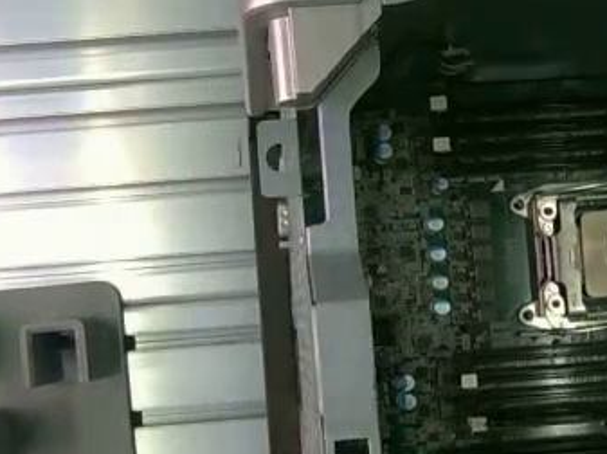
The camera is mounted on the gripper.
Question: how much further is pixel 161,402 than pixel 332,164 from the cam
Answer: 0.14 meters.

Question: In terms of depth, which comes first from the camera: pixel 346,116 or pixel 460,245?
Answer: Pixel 346,116.

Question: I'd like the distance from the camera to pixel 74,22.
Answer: 0.39 meters.

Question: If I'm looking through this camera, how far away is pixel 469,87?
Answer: 0.37 meters.

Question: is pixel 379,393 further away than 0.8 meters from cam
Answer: Nope.

